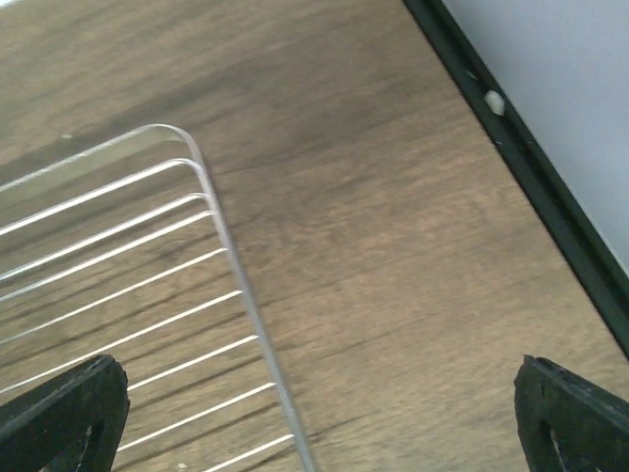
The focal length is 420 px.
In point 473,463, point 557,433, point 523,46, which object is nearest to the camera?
point 557,433

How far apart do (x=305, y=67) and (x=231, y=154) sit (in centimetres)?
9.4

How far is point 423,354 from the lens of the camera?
10.54 inches

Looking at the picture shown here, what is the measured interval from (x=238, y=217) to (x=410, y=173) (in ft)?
0.42

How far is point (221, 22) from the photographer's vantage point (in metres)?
0.35

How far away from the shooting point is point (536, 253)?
0.28 m

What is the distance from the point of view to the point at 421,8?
0.39m

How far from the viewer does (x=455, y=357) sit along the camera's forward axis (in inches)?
10.44

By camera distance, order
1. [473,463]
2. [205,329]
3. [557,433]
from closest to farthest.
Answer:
[557,433] → [473,463] → [205,329]

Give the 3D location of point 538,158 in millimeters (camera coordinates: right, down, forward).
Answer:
(188, -65, 346)

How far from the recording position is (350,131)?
31.5 cm

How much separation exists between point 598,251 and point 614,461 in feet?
1.02

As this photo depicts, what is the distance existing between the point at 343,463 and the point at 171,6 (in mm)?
388

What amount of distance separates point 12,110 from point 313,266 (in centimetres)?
29.4

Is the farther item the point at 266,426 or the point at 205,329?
the point at 205,329

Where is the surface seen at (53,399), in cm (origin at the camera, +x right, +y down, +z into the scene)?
(-4.5, 2.9, 7.2)

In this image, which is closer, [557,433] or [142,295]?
[557,433]

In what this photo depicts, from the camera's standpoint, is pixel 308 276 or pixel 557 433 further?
pixel 308 276

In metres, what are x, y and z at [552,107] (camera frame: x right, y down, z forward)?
(0.185, -0.100, 0.321)

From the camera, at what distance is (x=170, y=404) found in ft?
0.90

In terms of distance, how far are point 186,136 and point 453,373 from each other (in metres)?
0.26

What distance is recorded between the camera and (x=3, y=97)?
0.35 metres

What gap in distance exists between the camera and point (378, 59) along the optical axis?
32.9 cm
